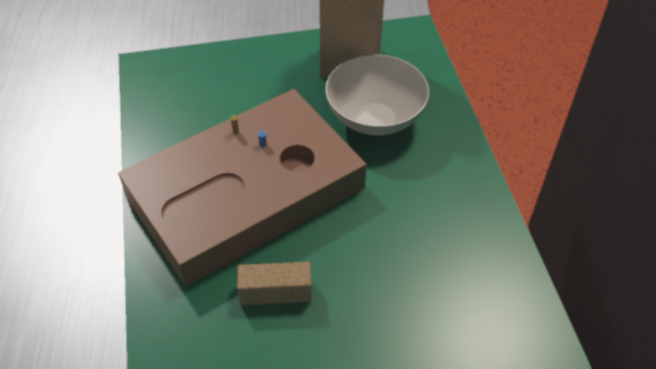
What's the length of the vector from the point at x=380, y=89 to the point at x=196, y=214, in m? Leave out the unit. 0.240
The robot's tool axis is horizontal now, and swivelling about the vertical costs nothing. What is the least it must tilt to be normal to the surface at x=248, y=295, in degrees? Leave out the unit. 0
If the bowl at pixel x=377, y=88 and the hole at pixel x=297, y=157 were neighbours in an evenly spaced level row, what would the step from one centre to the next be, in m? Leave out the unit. 0.111
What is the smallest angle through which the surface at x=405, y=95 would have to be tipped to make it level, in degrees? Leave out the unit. 46
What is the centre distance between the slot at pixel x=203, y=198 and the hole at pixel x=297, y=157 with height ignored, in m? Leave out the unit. 0.092
